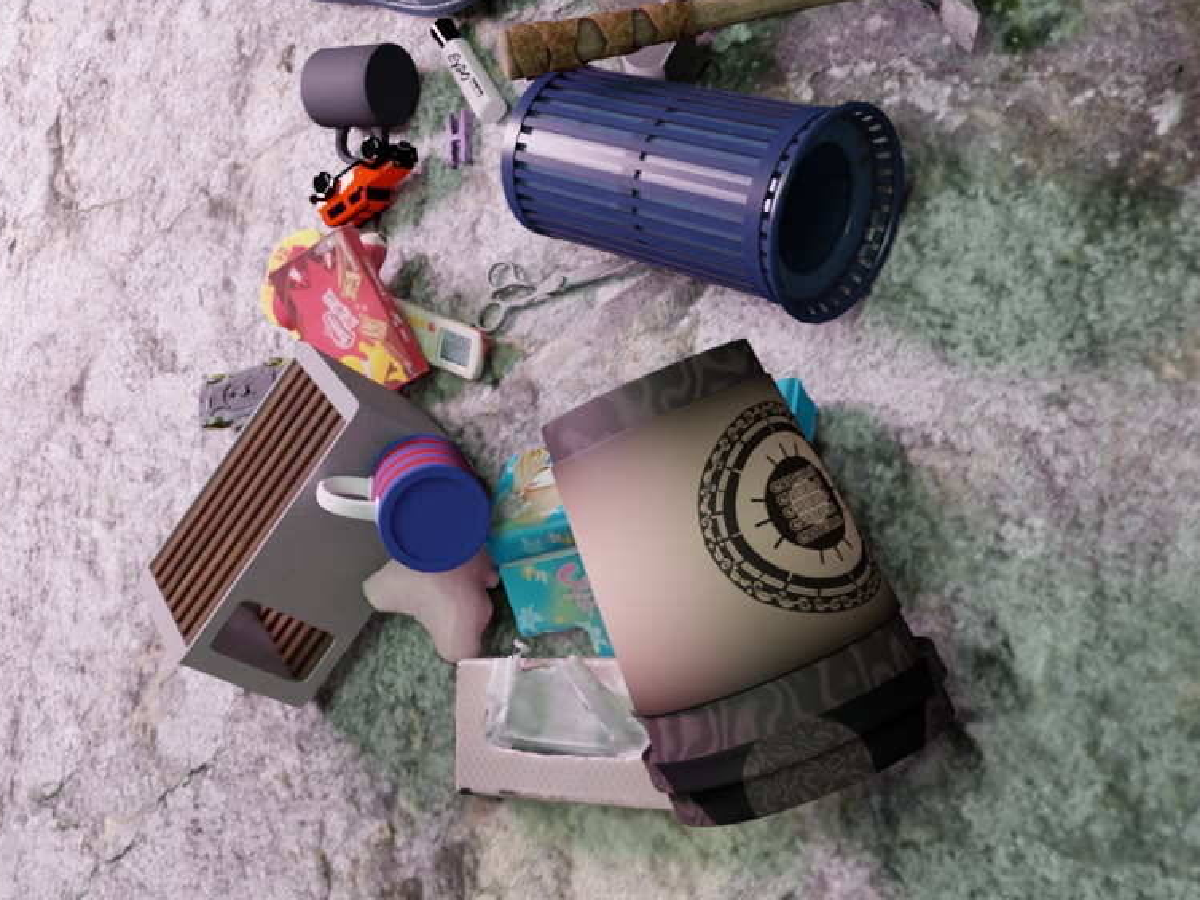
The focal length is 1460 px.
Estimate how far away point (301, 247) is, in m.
1.196
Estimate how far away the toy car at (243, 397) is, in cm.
124.9
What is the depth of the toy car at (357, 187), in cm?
123.4
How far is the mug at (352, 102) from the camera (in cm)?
127.0
